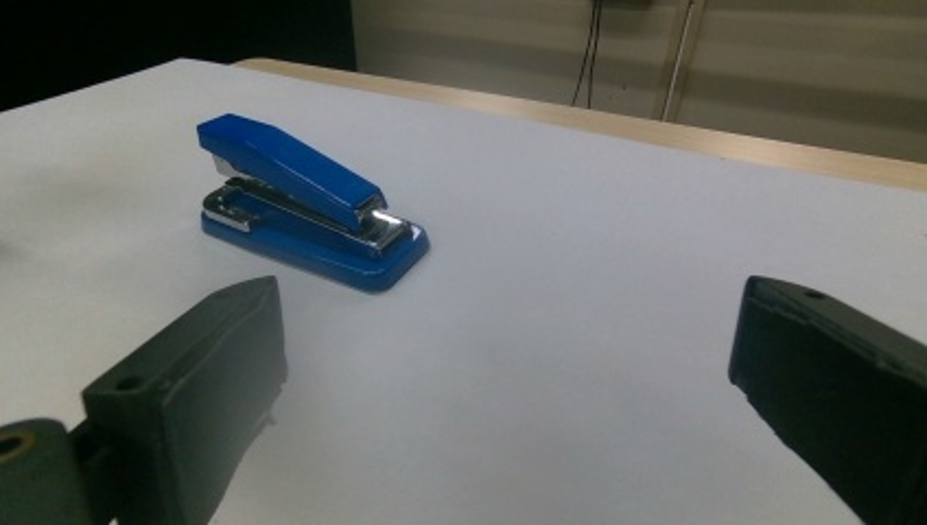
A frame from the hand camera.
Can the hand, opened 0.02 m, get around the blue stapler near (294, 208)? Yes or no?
no

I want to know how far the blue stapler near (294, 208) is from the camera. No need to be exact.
about 10 in

